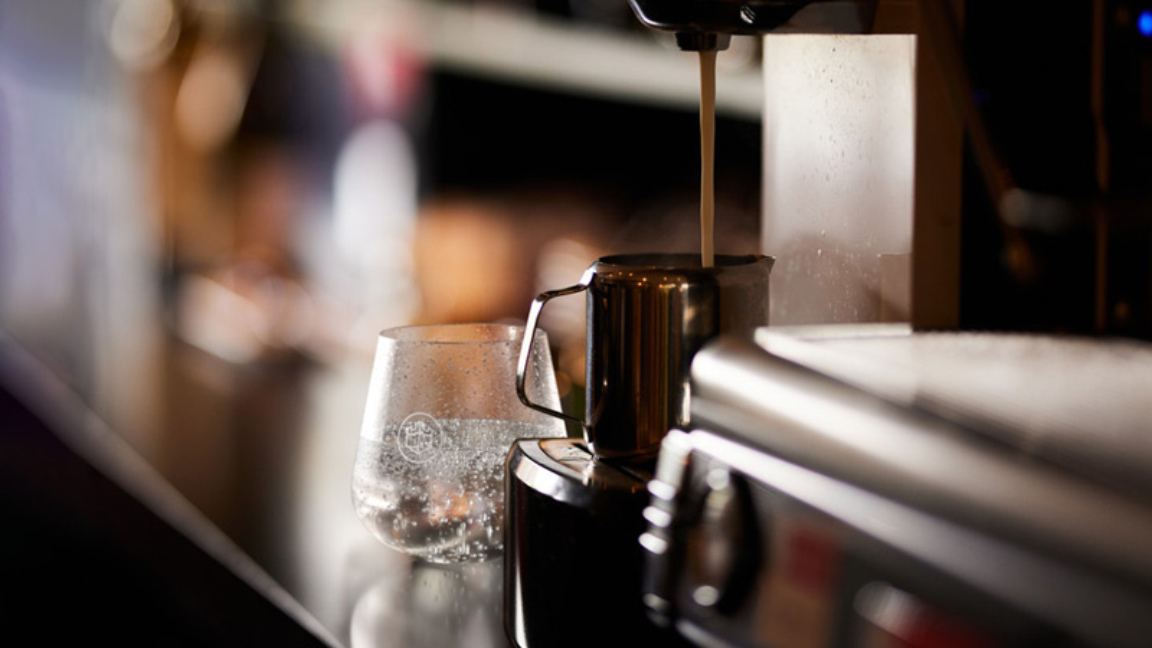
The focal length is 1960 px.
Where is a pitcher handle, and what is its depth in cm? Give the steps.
Location: (529, 344)
Endpoints: (534, 409), (546, 291)
Size in pixels = √((546 − 534)² + (409 − 291)²) = 119 px
Actual size ≈ 5.0 cm
Distance = focal length × actual size ÷ size in pixels = 1960 × 5.0 ÷ 119 = 82.4 cm
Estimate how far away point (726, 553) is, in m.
0.63
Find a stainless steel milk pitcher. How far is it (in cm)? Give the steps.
Location: (651, 340)
Endpoints: (576, 421), (726, 257)
Size in pixels = √((726 − 576)² + (421 − 257)²) = 222 px
Actual size ≈ 8.9 cm
Distance = focal length × actual size ÷ size in pixels = 1960 × 8.9 ÷ 222 = 78.6 cm
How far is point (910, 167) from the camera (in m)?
0.85
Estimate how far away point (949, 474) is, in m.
0.57
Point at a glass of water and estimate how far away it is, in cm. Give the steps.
Location: (445, 437)
Endpoints: (411, 555), (480, 324)
Size in pixels = √((480 − 411)² + (555 − 324)²) = 241 px
Actual size ≈ 11.1 cm
Distance = focal length × actual size ÷ size in pixels = 1960 × 11.1 ÷ 241 = 90.3 cm
